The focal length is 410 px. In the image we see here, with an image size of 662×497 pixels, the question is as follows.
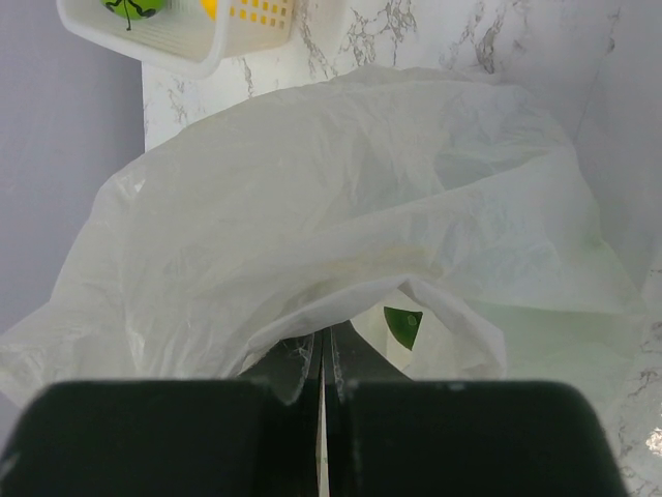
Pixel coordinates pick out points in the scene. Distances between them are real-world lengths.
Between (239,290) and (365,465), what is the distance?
7.5cm

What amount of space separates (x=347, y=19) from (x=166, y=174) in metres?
0.29

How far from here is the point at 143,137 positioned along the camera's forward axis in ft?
2.25

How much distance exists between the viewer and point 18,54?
53.2 cm

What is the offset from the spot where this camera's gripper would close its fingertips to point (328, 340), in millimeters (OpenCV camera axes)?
(2, 2, -47)

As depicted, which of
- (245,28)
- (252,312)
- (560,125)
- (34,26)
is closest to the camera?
(252,312)

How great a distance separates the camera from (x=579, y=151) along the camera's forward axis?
9.96 inches

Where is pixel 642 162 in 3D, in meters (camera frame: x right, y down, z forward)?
(0.183, -0.051, 0.233)

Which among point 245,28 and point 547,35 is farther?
point 245,28

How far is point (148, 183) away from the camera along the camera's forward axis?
122 millimetres

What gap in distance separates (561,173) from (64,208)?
68.6 cm

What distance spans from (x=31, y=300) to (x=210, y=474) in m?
0.78

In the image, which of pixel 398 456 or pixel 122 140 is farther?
pixel 122 140

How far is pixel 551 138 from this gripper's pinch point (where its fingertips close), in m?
0.20

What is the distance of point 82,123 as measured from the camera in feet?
2.02

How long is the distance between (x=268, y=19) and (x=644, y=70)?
0.28 metres

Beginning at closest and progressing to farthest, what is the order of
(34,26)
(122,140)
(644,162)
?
(644,162) → (34,26) → (122,140)

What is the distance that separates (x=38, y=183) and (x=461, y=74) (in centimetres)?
61.6

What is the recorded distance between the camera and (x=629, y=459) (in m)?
0.27

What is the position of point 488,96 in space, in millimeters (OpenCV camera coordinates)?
(101, -96, 253)

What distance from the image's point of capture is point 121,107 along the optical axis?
64.6cm

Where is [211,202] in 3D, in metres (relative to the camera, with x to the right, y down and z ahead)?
(-0.035, -0.014, 0.119)

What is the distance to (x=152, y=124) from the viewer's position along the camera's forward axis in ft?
1.99

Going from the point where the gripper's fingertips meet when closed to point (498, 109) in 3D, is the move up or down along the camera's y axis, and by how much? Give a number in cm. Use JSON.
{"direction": "up", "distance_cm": 10.8}

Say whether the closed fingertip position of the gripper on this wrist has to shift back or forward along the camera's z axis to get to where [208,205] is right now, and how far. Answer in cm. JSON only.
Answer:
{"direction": "back", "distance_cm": 3.1}

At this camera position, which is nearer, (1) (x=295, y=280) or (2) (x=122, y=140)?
(1) (x=295, y=280)

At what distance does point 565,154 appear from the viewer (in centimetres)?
25.0
